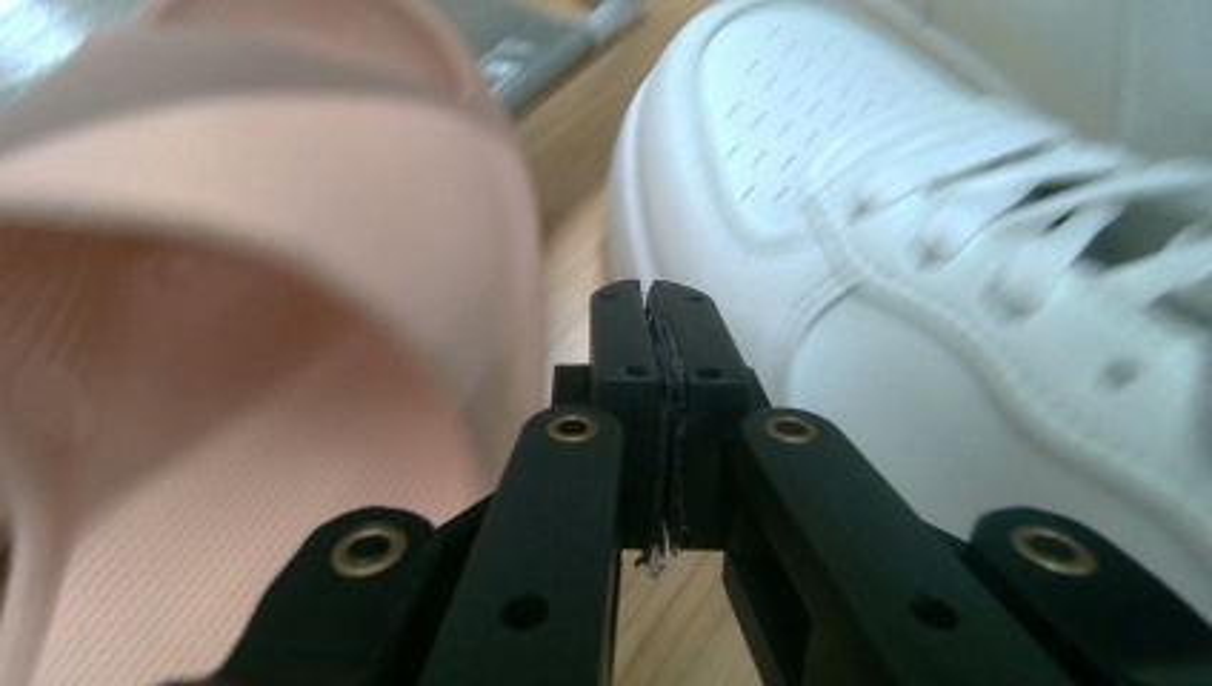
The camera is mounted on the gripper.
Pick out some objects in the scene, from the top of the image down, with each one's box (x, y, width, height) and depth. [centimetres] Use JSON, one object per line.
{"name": "white sneaker", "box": [612, 0, 600, 617], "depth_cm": 9.5}
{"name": "gray plastic object", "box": [434, 0, 212, 111], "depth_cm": 23.1}

